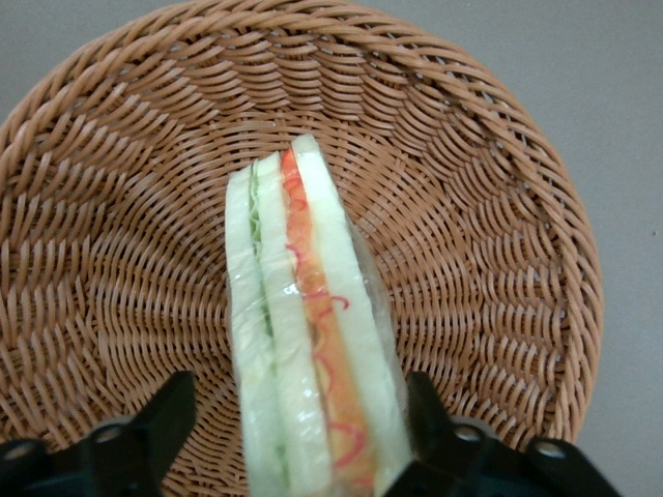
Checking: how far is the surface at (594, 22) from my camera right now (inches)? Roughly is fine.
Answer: Somewhere near 8 inches.
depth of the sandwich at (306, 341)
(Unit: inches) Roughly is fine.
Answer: Maybe 5 inches.
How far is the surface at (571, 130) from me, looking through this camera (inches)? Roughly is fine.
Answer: Maybe 9 inches.
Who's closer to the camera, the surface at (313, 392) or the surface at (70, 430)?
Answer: The surface at (313, 392) is nearer the lens.
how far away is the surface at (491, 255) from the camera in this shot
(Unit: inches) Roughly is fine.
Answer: I'd estimate 8 inches.
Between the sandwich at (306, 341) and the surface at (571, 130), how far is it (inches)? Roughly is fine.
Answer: They're about 8 inches apart.
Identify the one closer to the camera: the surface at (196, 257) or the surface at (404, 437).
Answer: Closer: the surface at (404, 437)
